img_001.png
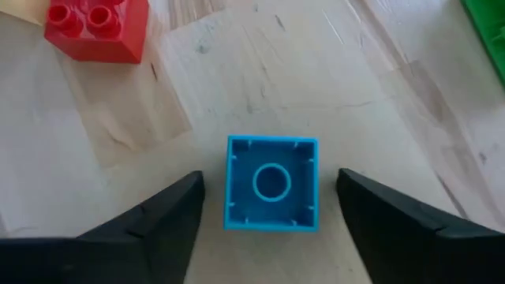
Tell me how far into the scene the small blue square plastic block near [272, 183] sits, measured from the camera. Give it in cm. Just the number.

10

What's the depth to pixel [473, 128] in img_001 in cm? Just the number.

12

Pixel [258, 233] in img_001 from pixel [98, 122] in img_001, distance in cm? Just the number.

8

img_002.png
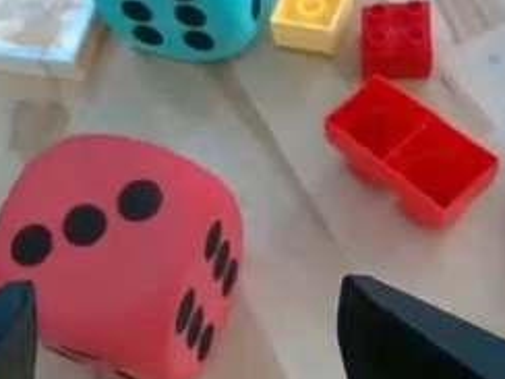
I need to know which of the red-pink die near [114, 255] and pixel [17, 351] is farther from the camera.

red-pink die near [114, 255]

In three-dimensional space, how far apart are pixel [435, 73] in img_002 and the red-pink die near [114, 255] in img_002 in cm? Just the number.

19

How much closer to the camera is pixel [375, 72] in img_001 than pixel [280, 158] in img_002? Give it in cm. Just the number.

21

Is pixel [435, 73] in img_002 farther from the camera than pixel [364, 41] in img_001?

yes

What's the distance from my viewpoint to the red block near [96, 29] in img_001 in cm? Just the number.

10

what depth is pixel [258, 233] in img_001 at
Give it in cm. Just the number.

11

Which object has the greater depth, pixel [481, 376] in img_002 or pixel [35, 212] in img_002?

pixel [35, 212] in img_002

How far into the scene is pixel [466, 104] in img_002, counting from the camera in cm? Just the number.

33

